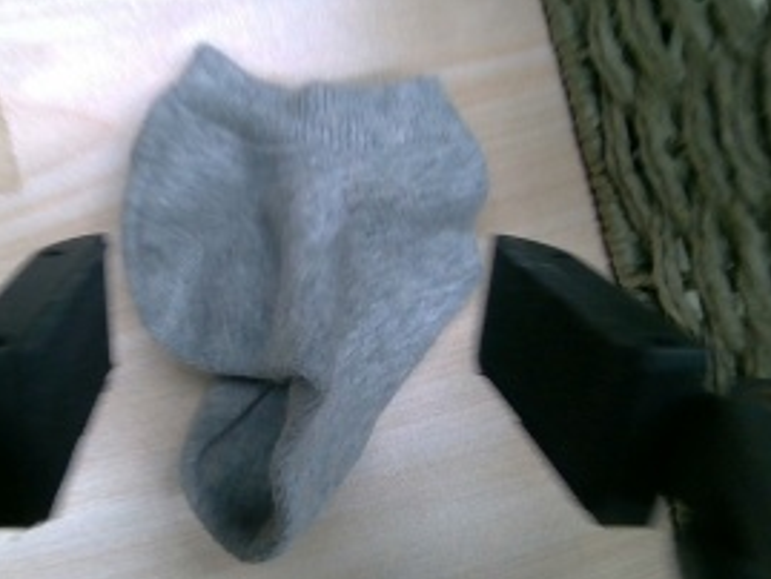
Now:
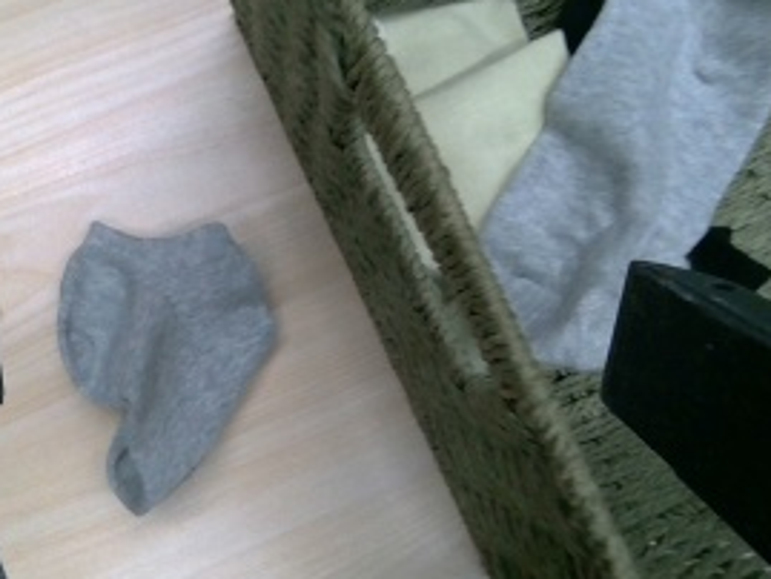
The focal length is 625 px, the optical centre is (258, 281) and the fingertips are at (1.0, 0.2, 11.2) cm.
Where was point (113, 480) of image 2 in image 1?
[192, 488]
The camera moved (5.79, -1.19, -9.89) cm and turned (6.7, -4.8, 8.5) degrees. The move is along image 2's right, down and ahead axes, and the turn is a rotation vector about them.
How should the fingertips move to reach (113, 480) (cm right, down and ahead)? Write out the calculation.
In image 1: (192, 488)
Lens distortion: small
Corrected for the turn = (192, 488) rotated by (-6.7, 4.8, -8.5) degrees = (281, 576)
Disparity in x = 281 - 113 = 168 px
Pixels from centre = 281 - 258 = 23 px
Depth = (focal length * move right - pixels from centre * move ahead) / disparity = (625 * 5.79 - 23 * (-9.89)) / 168 = (3618.75 - (-227.47)) / 168 = 3846.22 / 168 = 22.9 cm
Right of the camera = (x - centre x) * depth / focal length = (113 - 258) * 22.9 / 625 = -5.3 cm
Down from the camera = (y - centre y) * depth / focal length = (480 - 281) * 22.9 / 625 = 7.3 cm
From the fingertips = (right, down, depth) - fingertips = (-5.3, 7.3, 22.9) - (1.0, 0.2, 11.2) = (-6.3, 7.1, 11.7) cm
Between the fingers? no
